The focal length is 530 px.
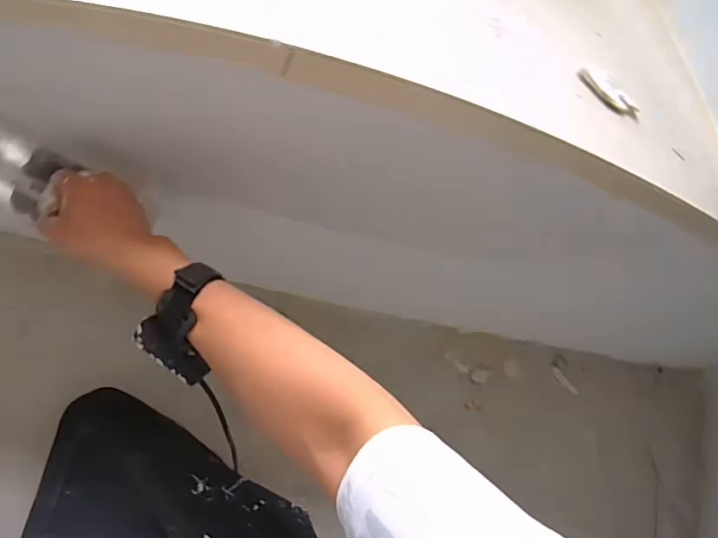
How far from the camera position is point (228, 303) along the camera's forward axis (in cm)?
38.3

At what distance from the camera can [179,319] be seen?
0.381 meters

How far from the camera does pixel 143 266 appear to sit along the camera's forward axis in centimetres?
38.3

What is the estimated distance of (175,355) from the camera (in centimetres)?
41.2

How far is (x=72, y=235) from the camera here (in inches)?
15.49

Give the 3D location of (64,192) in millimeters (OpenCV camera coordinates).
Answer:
(-254, -67, 408)

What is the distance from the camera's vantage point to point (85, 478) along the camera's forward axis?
0.456 meters

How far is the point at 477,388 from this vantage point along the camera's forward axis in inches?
37.48

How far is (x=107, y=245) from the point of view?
39.0 centimetres

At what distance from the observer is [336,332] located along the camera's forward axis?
88.1cm
